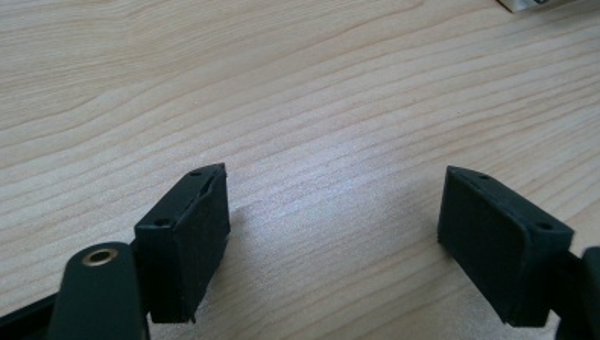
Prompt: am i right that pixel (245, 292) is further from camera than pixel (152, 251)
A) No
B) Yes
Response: B

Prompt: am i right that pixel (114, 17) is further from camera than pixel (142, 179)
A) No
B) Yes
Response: B

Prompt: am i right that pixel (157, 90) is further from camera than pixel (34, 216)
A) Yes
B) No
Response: A

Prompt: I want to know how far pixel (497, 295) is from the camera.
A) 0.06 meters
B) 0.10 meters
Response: A

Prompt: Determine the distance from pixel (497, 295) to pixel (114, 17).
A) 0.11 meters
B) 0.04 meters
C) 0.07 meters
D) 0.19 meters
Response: D

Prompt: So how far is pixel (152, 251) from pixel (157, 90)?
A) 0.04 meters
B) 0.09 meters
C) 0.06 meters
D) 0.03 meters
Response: B

